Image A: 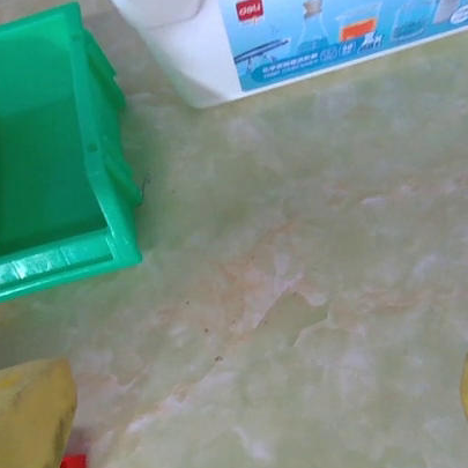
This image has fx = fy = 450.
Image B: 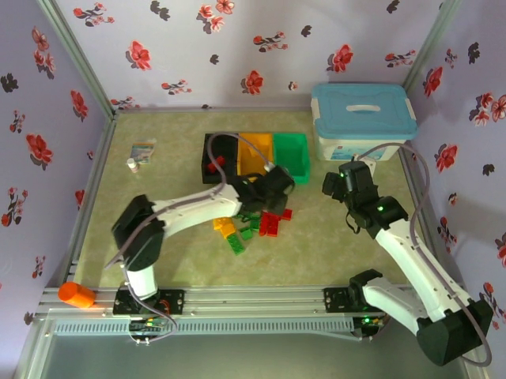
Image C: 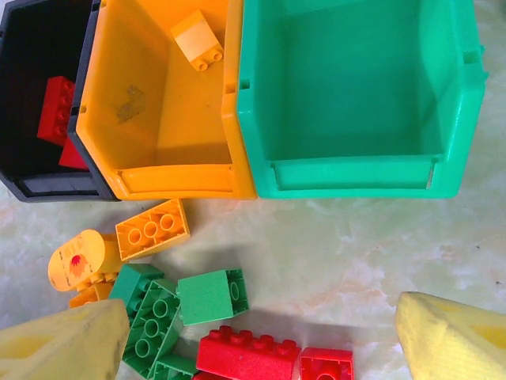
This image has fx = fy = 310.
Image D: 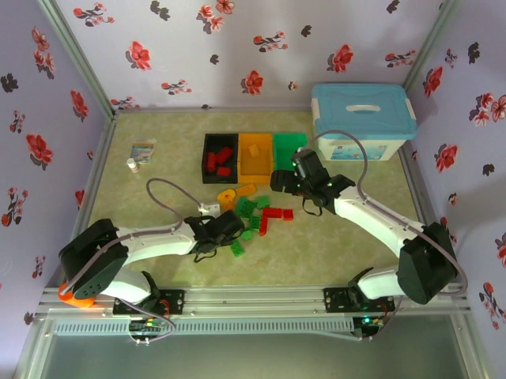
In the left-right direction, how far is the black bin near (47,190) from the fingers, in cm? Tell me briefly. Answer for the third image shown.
Close to 19.4 centimetres left.
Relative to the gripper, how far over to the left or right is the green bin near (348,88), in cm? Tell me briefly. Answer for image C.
Roughly 7.0 centimetres right for the green bin near (348,88).
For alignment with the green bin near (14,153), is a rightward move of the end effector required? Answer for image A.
No.
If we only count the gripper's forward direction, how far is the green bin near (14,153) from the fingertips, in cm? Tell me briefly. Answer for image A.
Around 27.3 centimetres to go.
